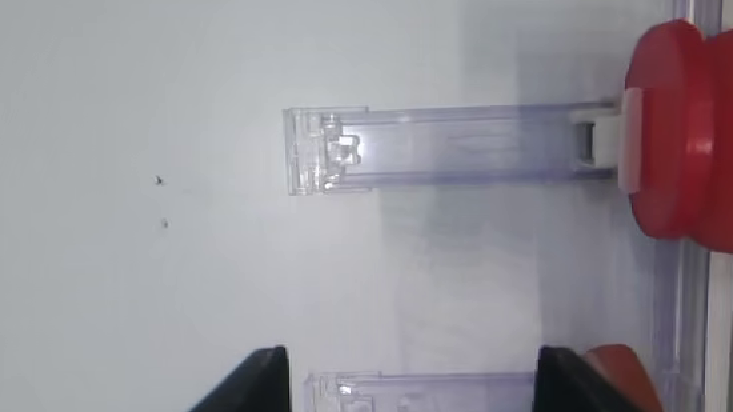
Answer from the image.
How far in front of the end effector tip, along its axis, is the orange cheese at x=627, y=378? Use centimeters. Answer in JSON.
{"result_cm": 10.1}
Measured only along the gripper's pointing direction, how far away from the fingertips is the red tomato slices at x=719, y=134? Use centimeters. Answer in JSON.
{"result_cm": 11.2}
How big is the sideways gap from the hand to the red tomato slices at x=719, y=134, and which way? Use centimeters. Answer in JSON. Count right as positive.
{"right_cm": 10.5}
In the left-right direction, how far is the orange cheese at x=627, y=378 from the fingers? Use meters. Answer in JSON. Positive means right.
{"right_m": 0.081}
